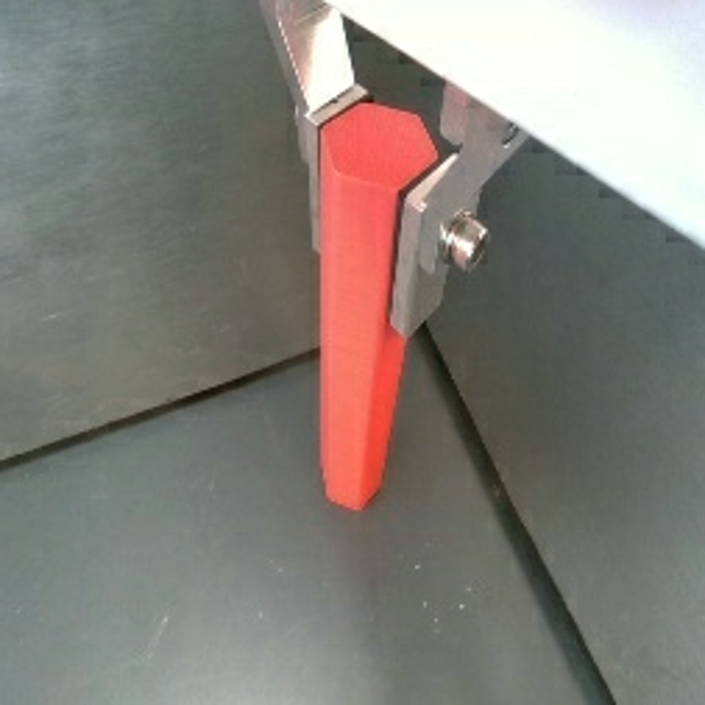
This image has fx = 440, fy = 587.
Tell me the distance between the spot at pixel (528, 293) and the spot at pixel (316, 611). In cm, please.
Around 16.4cm, point to point.

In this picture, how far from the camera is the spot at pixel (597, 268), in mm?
About 216mm from the camera.

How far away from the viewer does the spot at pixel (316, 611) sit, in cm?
It's about 20.3cm away.

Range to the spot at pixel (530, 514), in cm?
Maybe 21.3cm.

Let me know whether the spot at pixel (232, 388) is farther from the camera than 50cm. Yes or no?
no

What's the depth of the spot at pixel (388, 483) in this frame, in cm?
Somewhere near 23.6cm.

